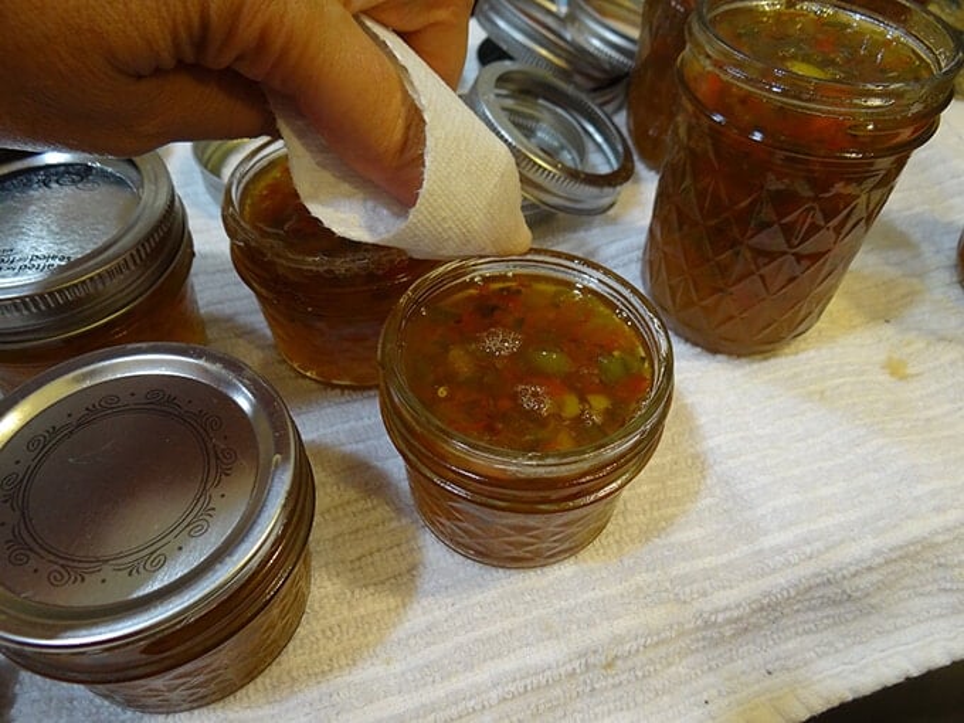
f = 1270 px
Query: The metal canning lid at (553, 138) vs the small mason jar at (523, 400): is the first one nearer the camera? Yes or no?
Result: no
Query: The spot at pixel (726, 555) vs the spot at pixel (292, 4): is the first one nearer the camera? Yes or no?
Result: no
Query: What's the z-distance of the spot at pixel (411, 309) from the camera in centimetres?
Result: 31.9 centimetres
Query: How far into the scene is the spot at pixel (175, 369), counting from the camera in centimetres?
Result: 30.3 centimetres
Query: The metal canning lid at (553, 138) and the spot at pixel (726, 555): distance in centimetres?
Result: 17.4 centimetres
